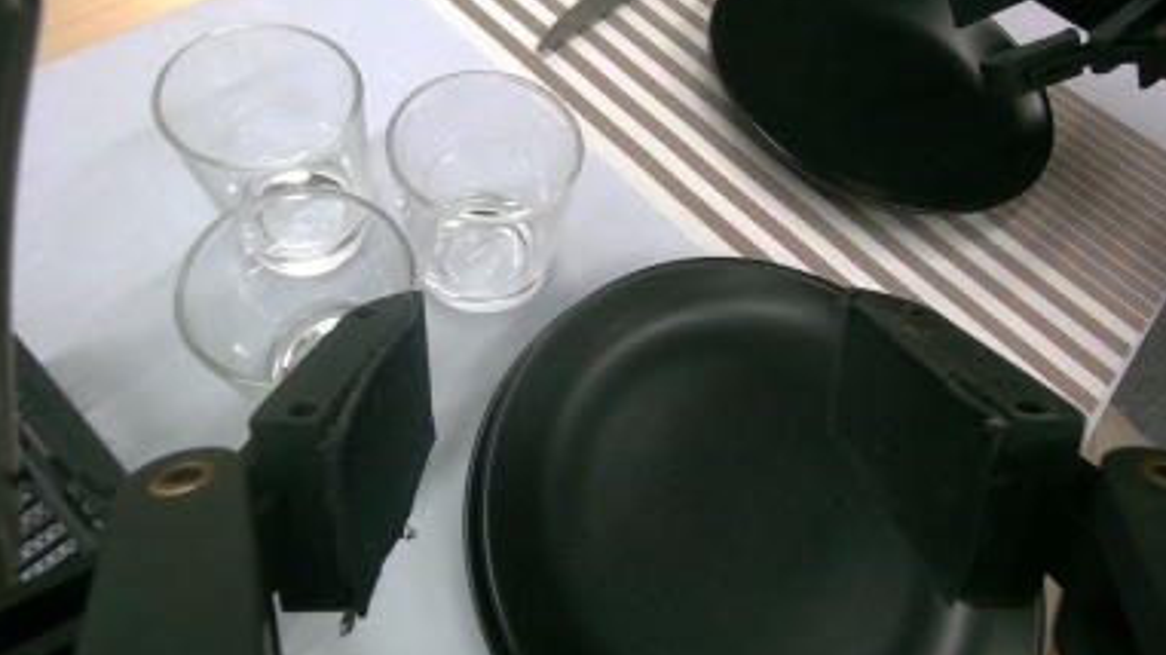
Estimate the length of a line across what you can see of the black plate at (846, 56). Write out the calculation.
Real size ≈ 20.7 cm
Edges: (711, 26), (1051, 140)
Size in the image = √((1051 − 711)² + (140 − 26)²) = 359 px
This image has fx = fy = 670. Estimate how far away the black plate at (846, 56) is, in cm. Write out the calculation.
Distance from the camera = focal length × real size / size in the image = 670 × 20.7 / 359 = 38.6 cm
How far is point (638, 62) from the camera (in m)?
0.402
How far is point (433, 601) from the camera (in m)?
0.248
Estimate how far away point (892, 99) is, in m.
0.406
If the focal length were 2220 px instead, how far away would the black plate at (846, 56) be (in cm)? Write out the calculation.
Distance from the camera = focal length × real size / size in the image = 2220 × 20.7 / 359 = 128.0 cm
